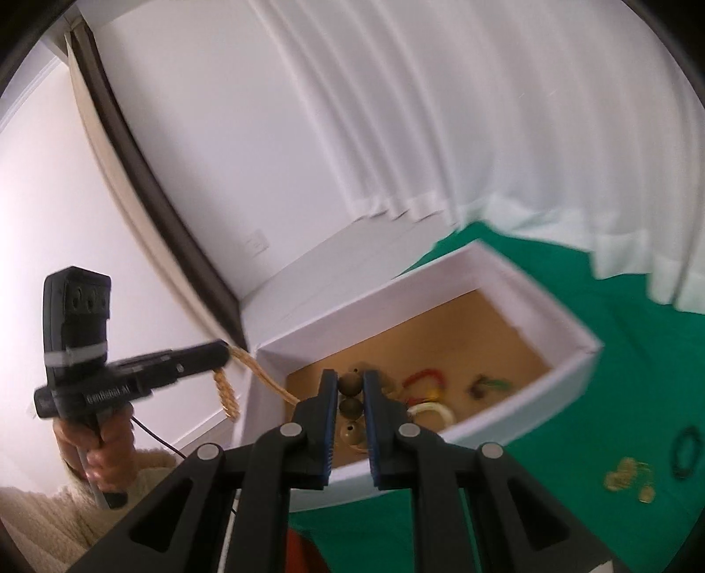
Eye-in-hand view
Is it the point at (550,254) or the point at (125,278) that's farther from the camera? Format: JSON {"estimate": "point at (125,278)"}
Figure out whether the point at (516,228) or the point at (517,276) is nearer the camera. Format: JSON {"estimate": "point at (517,276)"}
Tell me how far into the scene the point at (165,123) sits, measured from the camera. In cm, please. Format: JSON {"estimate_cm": 69.0}
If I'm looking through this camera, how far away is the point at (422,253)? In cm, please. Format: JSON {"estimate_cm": 72.4}
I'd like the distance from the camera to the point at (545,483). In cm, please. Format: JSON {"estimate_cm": 19.8}
